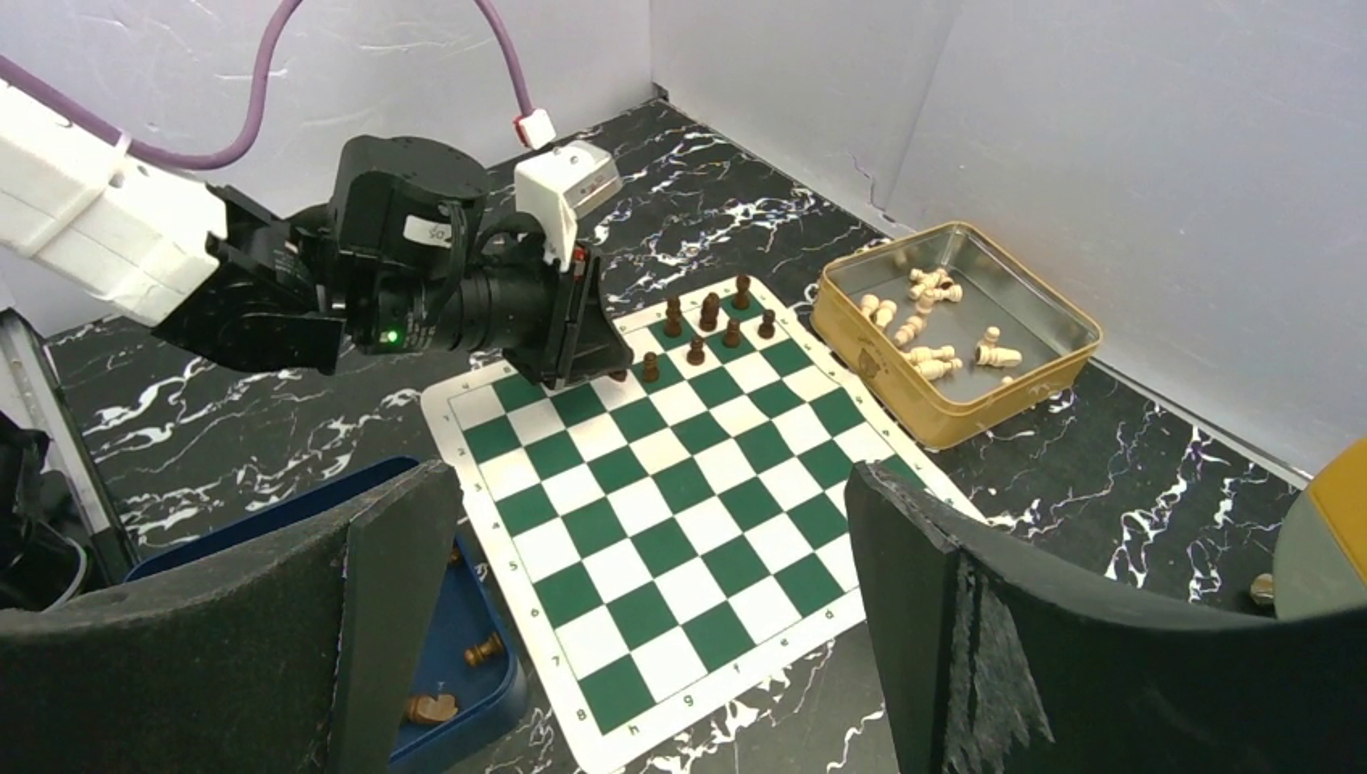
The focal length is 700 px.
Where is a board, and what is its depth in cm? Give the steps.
Position in the image: (656, 491)
Edge pixels: (501, 588), (888, 419)
Size in pixels = sqrt((888 - 501)**2 + (588 - 419)**2) = 422 px
True size ~ 33.0 cm
Distance from the camera = focal length * true size / size in pixels = 700 * 33.0 / 422 = 54.7 cm
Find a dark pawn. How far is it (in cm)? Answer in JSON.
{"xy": [742, 281], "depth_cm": 65.8}
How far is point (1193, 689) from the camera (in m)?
0.052
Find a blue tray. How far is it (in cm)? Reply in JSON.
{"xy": [468, 681], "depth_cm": 43.0}
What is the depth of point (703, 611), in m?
0.467
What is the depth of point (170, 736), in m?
0.066
